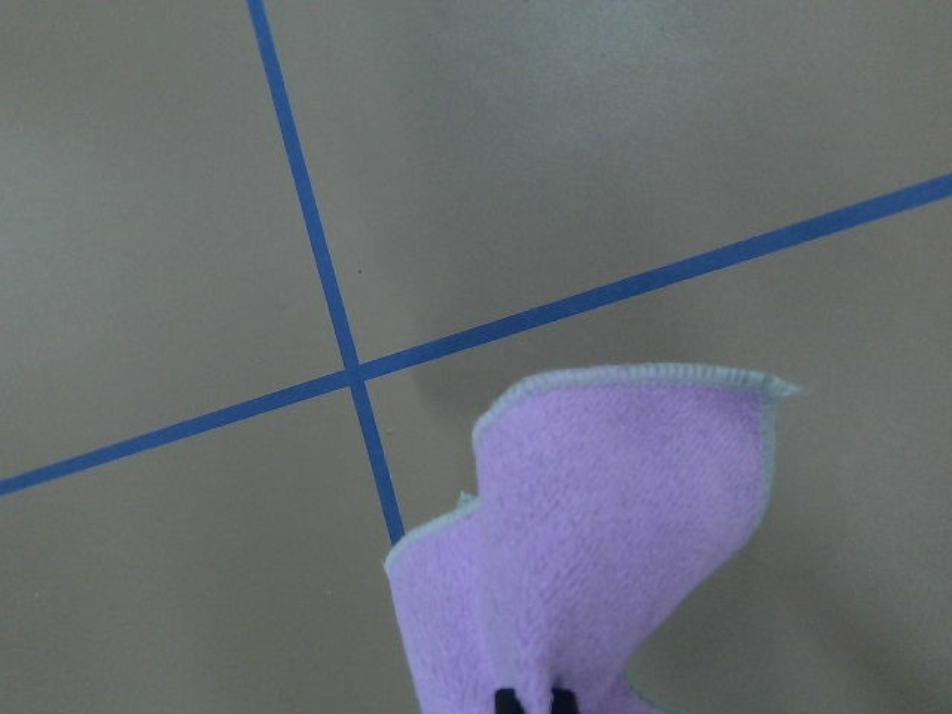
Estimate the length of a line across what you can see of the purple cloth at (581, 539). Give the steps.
Physical size: about 9.4 cm
Opposite edges: (405, 539), (747, 539)
Apparent size = 747 - 405 = 342 px
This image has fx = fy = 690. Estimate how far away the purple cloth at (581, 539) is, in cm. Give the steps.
Depth = focal length * physical size / apparent size = 690 * 9.4 / 342 = 19.0 cm
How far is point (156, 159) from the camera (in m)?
0.439
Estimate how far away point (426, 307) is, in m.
0.391
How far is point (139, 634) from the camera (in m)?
0.451
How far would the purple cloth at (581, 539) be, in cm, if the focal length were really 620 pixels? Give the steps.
Depth = focal length * physical size / apparent size = 620 * 9.4 / 342 = 17.0 cm
